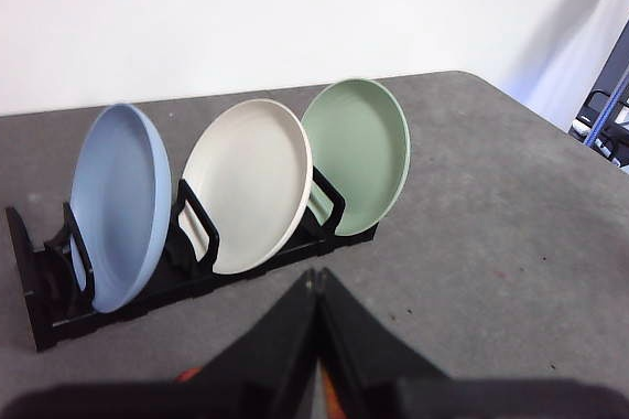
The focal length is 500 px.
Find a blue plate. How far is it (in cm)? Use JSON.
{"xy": [121, 193], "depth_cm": 51.9}
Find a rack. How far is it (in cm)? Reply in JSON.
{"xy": [60, 309], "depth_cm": 48.3}
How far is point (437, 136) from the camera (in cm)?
92.5
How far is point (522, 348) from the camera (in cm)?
56.9
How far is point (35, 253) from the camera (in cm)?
52.1
